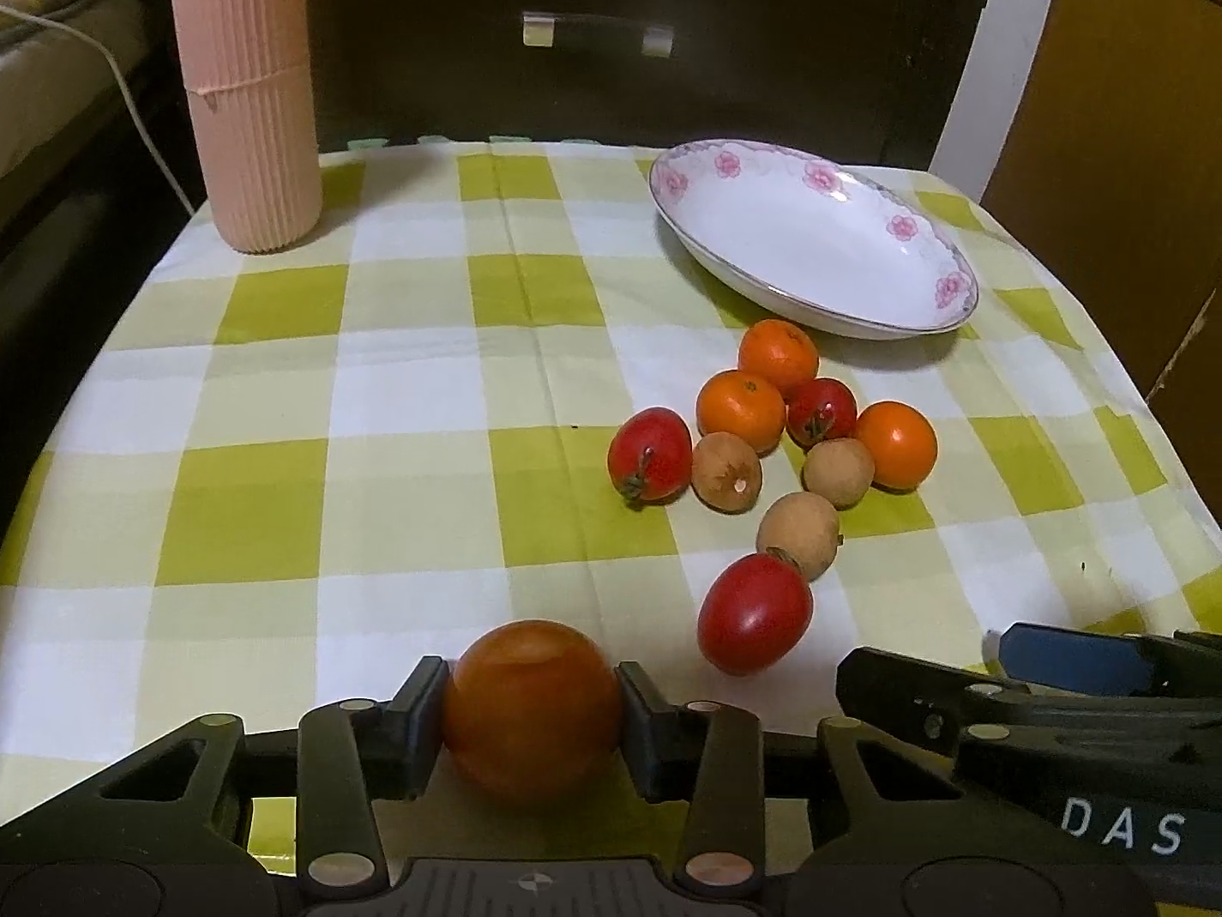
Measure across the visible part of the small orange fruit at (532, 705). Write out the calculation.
Physical span ~ 4.1 cm
Edges: (532, 619), (532, 805)
Span in the image = 805 - 619 = 186 px
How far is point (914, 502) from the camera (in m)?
0.224
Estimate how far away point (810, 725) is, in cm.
17.2
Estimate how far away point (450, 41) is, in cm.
30.5
